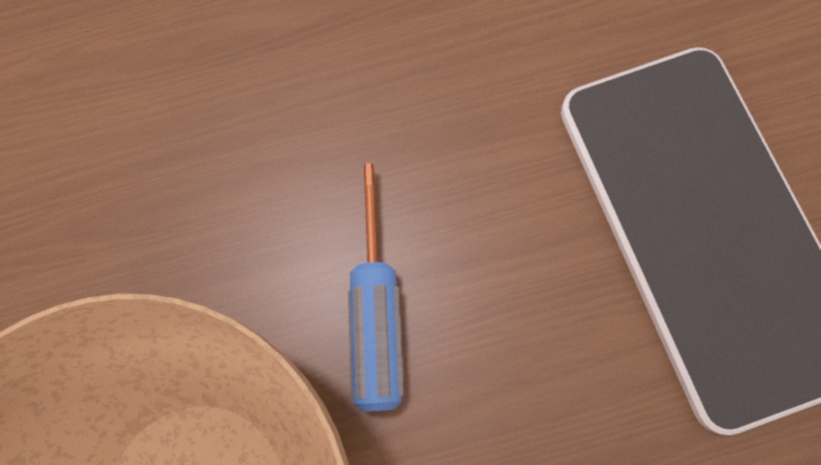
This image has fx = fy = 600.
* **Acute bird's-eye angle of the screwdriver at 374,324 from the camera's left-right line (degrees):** 87 deg
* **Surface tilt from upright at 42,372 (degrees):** 22 deg
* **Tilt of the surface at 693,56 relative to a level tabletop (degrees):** 1 deg
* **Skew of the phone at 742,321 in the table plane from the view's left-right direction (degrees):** 71 deg
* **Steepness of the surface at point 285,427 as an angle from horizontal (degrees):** 47 deg
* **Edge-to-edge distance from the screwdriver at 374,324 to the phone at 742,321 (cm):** 8.8 cm
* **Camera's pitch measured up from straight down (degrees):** 14 deg
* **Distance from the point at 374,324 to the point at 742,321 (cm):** 14.7 cm
